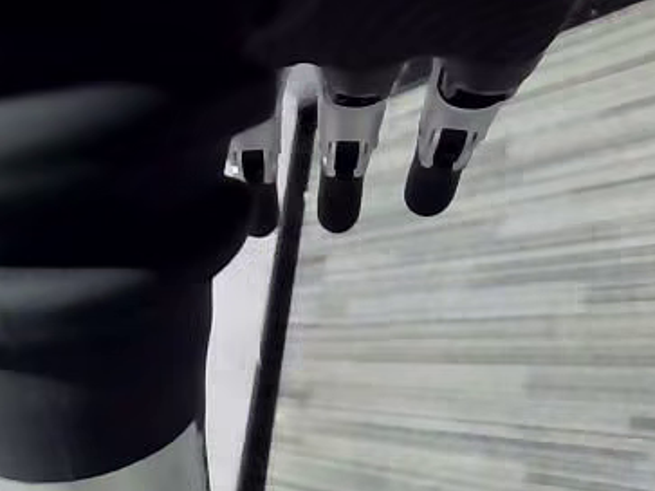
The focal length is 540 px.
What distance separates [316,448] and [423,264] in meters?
0.33

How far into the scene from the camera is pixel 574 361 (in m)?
0.67

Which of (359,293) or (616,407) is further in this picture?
(359,293)

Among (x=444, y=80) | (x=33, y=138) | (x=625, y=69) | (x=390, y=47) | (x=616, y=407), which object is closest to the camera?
(x=33, y=138)

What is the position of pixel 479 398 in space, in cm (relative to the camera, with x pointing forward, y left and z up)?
(71.4, -19.6, -19.9)

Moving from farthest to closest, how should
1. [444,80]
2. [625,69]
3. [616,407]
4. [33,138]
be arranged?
[625,69] → [616,407] → [444,80] → [33,138]

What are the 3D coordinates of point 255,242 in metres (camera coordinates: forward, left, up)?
(0.927, 0.123, 0.004)

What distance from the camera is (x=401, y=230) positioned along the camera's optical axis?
886 millimetres

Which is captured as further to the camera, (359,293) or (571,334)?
(359,293)

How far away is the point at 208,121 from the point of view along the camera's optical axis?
51 millimetres

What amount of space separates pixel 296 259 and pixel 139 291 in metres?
0.95

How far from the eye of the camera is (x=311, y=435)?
831 millimetres

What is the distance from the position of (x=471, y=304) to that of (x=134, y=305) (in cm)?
75.9

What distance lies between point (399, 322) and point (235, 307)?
256mm

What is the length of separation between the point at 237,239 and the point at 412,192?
0.397 ft

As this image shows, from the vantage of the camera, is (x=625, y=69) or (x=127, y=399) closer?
(x=127, y=399)

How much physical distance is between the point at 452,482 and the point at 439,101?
25.71 inches

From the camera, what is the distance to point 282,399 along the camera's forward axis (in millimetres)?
892

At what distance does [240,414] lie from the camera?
81.8 cm

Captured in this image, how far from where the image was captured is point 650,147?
0.73 m

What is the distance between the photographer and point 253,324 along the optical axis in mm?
883

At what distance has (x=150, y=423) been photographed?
0.06m

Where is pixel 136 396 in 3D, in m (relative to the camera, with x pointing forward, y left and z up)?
(0.054, 0.020, -0.016)
